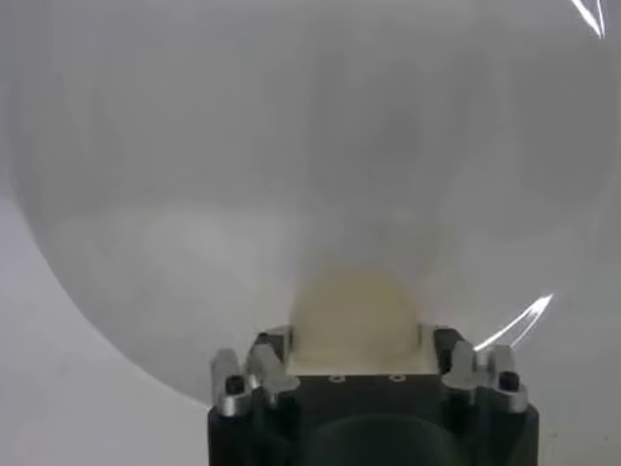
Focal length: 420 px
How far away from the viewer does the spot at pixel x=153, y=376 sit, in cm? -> about 24.0 cm
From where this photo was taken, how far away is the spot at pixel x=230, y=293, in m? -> about 0.237 m
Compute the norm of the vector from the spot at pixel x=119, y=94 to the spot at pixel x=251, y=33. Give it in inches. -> about 2.9 in
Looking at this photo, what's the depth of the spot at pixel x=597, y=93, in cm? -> about 22.8 cm
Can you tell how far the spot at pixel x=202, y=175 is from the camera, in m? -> about 0.225 m
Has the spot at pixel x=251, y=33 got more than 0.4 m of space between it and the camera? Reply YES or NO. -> NO
